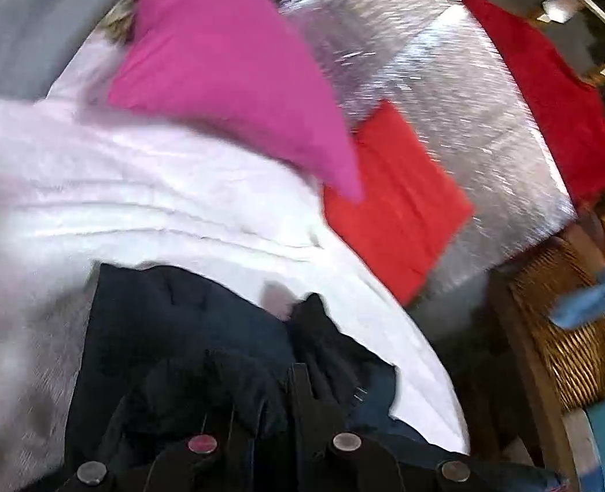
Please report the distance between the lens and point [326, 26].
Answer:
760 millimeters.
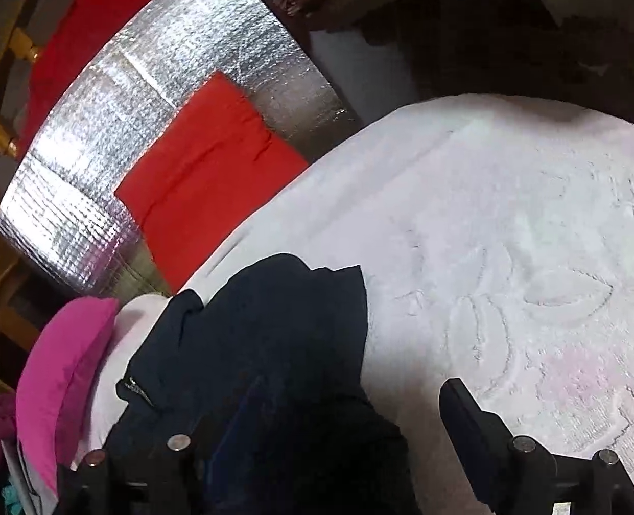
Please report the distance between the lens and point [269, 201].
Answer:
520 millimeters.
